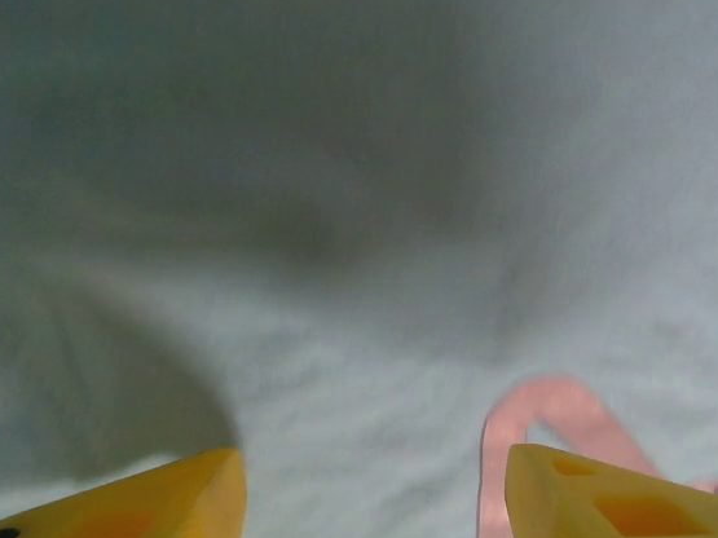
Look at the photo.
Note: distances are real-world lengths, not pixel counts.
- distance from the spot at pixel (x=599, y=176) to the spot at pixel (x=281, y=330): 6.7 cm
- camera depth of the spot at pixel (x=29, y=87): 7.0 cm
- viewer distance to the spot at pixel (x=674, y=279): 10.9 cm
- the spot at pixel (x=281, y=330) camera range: 9.3 cm
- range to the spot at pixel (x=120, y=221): 8.0 cm
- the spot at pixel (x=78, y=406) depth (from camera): 9.1 cm
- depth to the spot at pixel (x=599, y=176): 9.5 cm
